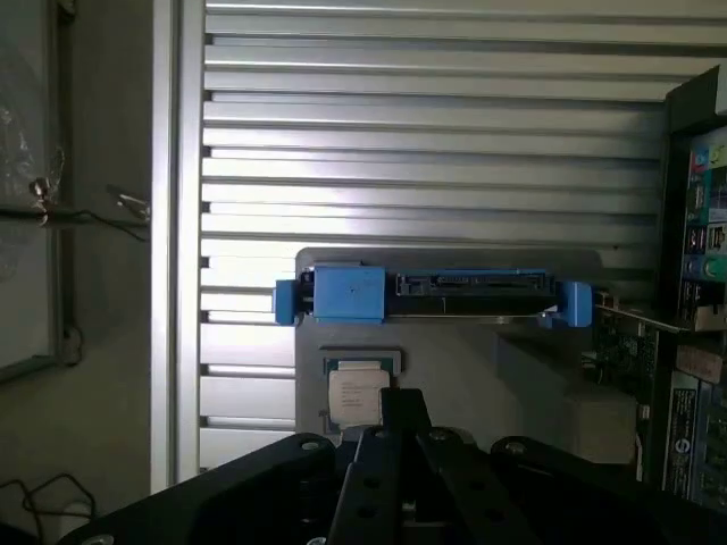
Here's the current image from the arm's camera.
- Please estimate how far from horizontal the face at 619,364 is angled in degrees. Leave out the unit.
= 83
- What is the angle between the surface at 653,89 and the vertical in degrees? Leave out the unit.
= 90
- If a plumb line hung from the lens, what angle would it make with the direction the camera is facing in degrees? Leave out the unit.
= 3
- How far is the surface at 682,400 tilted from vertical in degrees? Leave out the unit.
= 81
